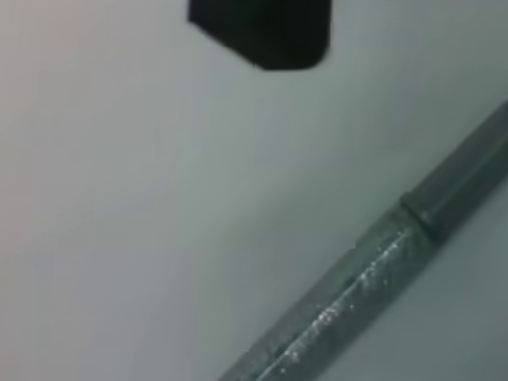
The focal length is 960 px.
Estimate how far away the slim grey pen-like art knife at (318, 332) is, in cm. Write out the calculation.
Physical size: about 1.4 cm
Opposite edges: (292, 308), (340, 353)
Size in pixels = sqrt((340 - 292)^2 + (353 - 308)^2) = 66 px
Depth = focal length * physical size / size in pixels = 960 * 1.4 / 66 = 20.4 cm
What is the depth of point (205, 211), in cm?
22.6
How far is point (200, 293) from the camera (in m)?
0.223
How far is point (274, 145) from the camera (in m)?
0.225
